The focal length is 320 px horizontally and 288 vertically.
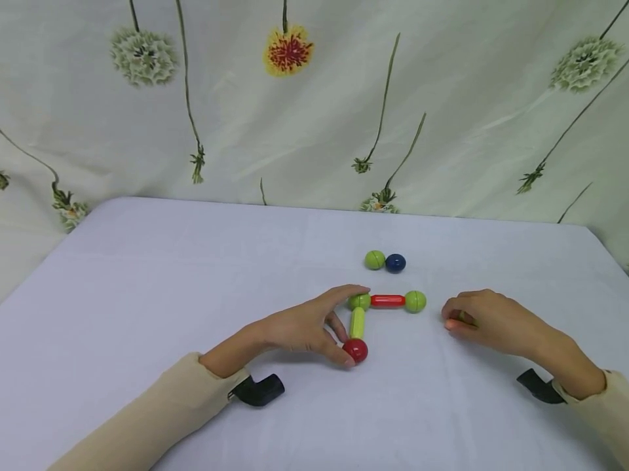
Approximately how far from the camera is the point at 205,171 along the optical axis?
2.061ft

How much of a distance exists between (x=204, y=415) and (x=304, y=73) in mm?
475

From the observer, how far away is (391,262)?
0.52 meters

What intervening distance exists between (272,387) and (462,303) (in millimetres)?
263

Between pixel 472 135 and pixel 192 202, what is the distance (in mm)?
556

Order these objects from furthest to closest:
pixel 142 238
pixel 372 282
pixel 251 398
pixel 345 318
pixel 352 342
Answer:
pixel 142 238 > pixel 372 282 > pixel 345 318 > pixel 352 342 > pixel 251 398

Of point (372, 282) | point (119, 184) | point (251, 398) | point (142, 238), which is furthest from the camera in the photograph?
point (119, 184)

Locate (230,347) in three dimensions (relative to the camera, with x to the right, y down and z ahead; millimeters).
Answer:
(-86, 131, 350)

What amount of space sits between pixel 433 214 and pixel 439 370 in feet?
1.16

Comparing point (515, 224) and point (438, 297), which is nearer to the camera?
point (438, 297)

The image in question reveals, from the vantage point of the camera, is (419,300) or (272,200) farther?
(272,200)

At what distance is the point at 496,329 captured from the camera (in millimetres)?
348

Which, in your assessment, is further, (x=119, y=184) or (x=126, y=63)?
(x=119, y=184)

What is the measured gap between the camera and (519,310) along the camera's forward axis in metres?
0.36

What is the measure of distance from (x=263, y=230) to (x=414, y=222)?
0.981ft

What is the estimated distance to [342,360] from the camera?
0.39m

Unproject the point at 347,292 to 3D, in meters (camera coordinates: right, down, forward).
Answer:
(0.047, 0.090, 0.450)

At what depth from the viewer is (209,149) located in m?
0.60

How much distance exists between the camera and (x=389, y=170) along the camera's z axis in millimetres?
563

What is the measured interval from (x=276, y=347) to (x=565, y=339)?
1.076 feet

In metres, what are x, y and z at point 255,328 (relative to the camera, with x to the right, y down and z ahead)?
(-0.063, 0.115, 0.363)

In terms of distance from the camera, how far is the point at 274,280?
530mm

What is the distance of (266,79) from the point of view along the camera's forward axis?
1.563 feet
